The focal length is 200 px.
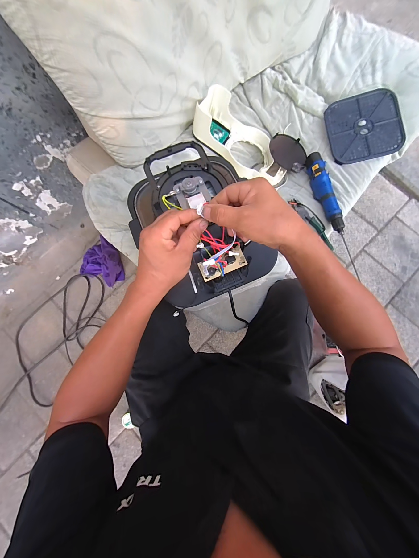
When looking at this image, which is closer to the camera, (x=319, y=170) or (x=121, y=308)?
(x=121, y=308)

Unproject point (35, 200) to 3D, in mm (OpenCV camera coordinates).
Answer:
(-695, -313, 815)

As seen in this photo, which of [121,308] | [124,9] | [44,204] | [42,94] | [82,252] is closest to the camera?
[121,308]

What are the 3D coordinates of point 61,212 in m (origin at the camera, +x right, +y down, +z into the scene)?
(-0.673, -0.302, 0.928)

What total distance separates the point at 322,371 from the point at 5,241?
1410 millimetres

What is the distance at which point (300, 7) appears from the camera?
0.62 m

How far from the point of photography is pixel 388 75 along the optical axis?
25.59 inches

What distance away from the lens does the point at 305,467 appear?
0.653 ft

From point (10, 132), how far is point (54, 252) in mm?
541

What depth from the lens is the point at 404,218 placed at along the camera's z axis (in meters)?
1.00

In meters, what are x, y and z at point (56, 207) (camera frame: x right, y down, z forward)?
(-0.671, -0.315, 0.891)

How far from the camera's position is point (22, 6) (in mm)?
335

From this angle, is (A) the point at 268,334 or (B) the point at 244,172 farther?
(B) the point at 244,172

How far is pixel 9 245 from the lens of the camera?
86.5 cm

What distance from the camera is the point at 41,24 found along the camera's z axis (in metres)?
0.35

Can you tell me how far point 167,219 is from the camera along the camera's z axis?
28.5 centimetres

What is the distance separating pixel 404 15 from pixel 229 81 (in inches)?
50.58

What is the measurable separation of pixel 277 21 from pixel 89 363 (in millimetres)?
1035

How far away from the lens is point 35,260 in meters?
1.01

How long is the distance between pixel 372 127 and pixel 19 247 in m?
1.43

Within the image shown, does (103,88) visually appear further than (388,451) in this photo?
Yes

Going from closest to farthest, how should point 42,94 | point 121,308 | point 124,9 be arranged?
point 121,308, point 124,9, point 42,94

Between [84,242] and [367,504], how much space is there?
122.0cm
